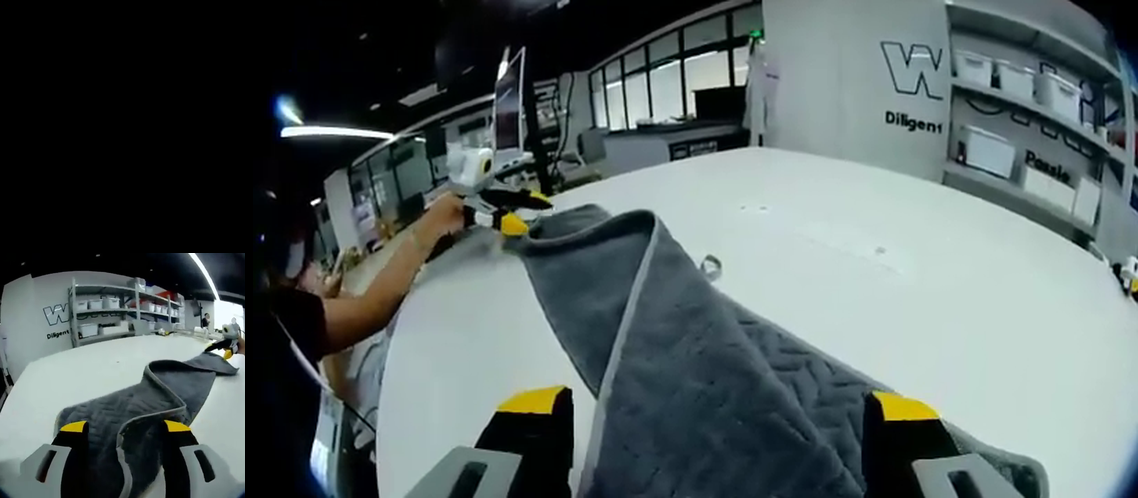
Q: In terms of distance from the camera, does the white table at pixel (86, 370) exceed the grey quilted towel at pixel (162, 386)? Reply YES or NO.
A: YES.
Q: how far past the point at (146, 342) is the point at (156, 310), depth-wise
[centimetres]
A: 192 cm.
Q: Given 500 cm, is the point at (120, 307) nearer the camera than that? Reply YES or NO.
A: YES.
Q: What depth would a depth sensor at the camera report for the point at (65, 294)? [centimetres]
A: 172 cm.
Q: Measured from the camera, is the point at (70, 413) farther than the point at (55, 322)? Reply YES or NO.
A: NO.
Q: How far away from the viewer does the point at (102, 321) sit? [centimetres]
A: 254 cm.
Q: Quick check: how far is the point at (156, 310) from the grey quilted towel at pixel (162, 386)? [centimetres]
A: 336 cm.
Q: How far is the white table at pixel (86, 370) away from the point at (55, 322)? [centimetres]
A: 233 cm.
